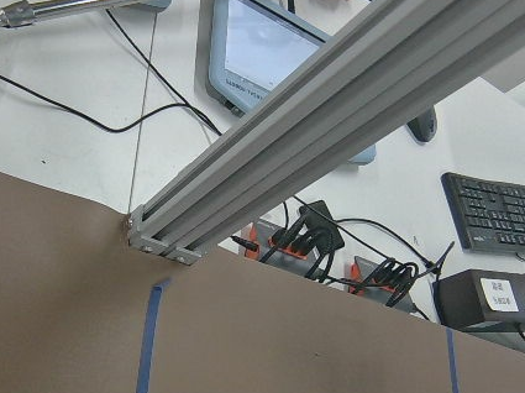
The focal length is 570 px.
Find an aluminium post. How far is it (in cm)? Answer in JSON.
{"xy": [308, 118], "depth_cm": 33.7}
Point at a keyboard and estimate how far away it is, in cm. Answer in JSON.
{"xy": [513, 209], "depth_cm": 109.4}
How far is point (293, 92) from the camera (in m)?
0.336
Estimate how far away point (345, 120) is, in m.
0.334
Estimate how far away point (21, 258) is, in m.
0.437
